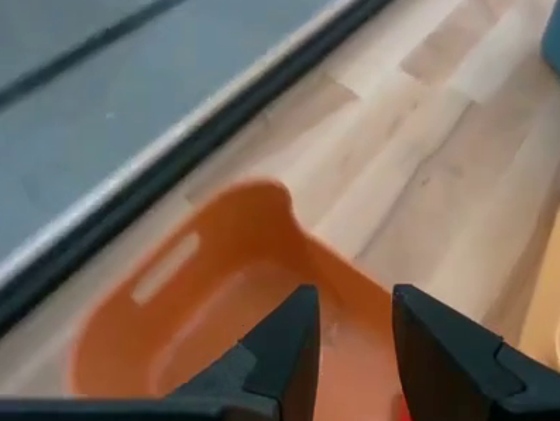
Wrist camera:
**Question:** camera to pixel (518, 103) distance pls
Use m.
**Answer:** 0.400 m or so.

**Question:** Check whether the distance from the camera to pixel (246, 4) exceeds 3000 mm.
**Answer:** Nope

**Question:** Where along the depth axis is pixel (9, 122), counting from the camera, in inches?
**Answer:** 56.8 in or so.

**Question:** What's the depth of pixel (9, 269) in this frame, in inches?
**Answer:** Maybe 11.5 in.

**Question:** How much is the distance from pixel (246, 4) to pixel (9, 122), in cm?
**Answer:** Roughly 91.5 cm.

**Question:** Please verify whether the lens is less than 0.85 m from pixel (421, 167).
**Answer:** Yep

